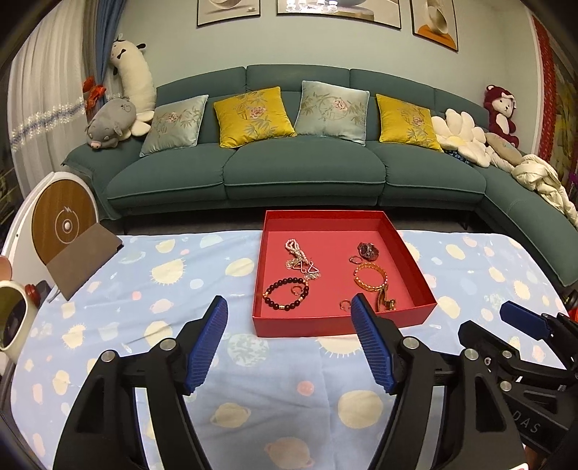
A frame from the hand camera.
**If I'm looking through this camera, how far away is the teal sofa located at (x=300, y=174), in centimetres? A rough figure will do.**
88 centimetres

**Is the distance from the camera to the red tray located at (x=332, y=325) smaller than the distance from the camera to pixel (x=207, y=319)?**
no

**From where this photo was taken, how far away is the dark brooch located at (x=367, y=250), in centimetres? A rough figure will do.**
38 centimetres

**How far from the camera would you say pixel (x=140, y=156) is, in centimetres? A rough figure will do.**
111 centimetres

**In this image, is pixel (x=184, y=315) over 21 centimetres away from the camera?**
yes

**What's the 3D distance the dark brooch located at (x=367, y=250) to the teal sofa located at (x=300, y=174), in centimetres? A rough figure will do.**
59 centimetres

